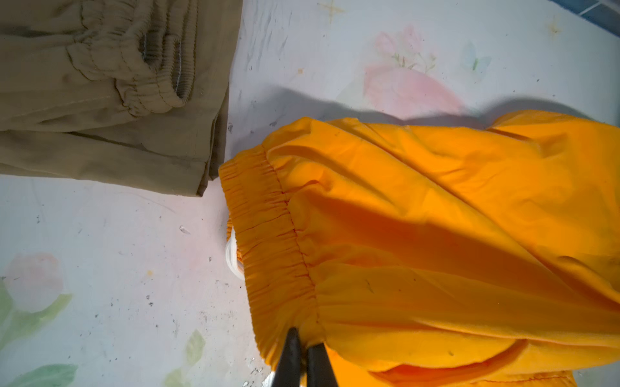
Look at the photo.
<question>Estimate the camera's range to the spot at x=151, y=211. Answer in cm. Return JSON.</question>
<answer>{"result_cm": 19.4}</answer>
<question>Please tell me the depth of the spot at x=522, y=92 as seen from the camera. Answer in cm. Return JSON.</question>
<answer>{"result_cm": 29.3}</answer>
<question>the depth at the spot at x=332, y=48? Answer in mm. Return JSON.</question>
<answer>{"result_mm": 228}</answer>
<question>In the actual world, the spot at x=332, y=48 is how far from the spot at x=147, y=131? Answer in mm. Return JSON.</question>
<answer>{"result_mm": 193}</answer>
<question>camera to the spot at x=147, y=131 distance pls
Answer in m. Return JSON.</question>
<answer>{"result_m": 0.177}</answer>
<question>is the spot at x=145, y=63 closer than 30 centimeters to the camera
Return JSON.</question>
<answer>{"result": true}</answer>
